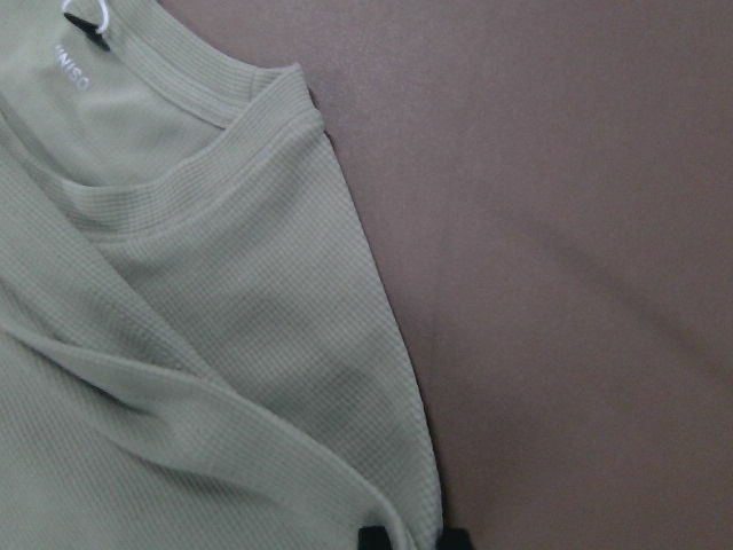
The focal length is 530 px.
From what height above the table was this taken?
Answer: It's 17.1 cm up.
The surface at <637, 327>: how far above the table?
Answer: It's 0.0 cm up.
